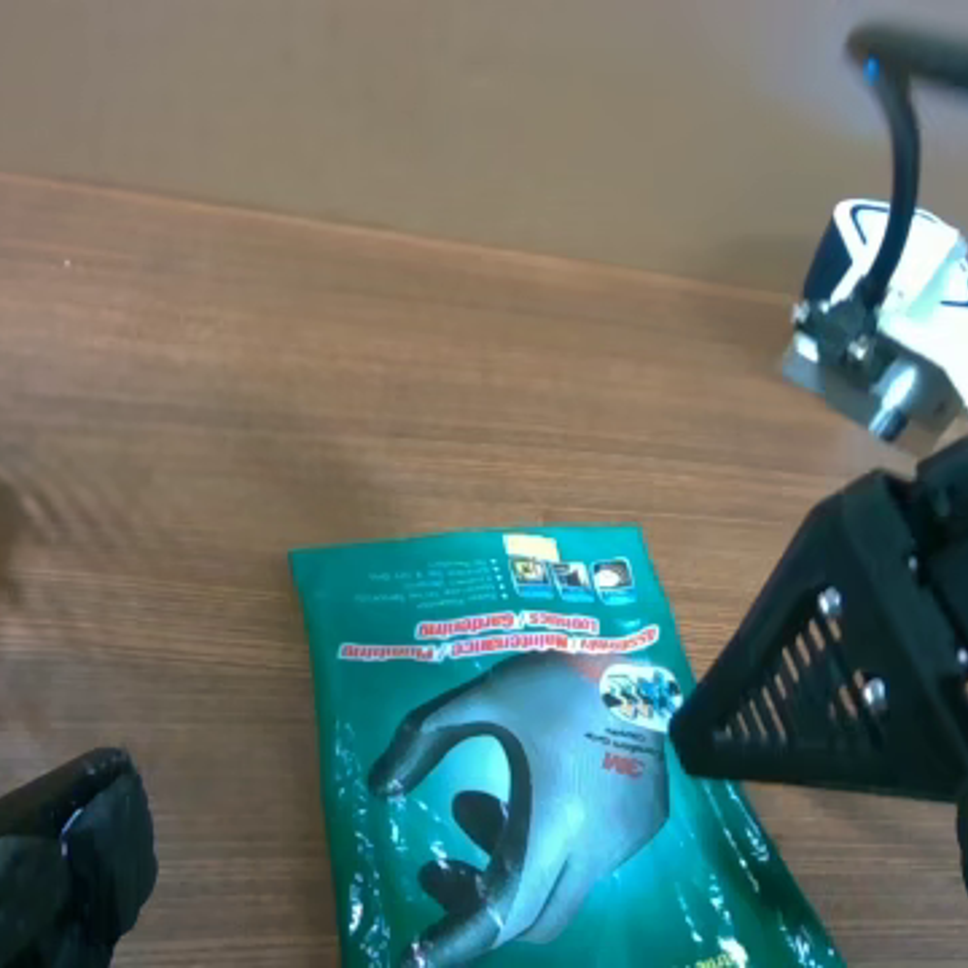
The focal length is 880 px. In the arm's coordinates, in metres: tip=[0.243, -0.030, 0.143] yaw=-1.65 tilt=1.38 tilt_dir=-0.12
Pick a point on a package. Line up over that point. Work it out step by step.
Package: at (512, 727)
Where the gripper would land: below the picture
Offset right in the picture ≈ 0.012 m
Offset up in the picture ≈ 0.116 m
Picture right, in the arm's axes = (cos(yaw), sin(yaw)) = (cos(-1.65), sin(-1.65)) = (-0.079, -0.997)
Picture up, in the arm's axes = (-sin(yaw), cos(yaw)) = (0.997, -0.079)
Move = offset right × picture right + offset up × picture up = 0.012 × (-0.079, -0.997) + 0.116 × (0.997, -0.079) = (0.115, -0.021) m
New position = tip + move = (0.243, -0.030) + (0.115, -0.021) = (0.358, -0.051) m
Distance to move = √(0.115² + (-0.021)²) = 0.117 m
Lined up before the move (within 0.02 m)? 0.117 ≥ 0.02, so no
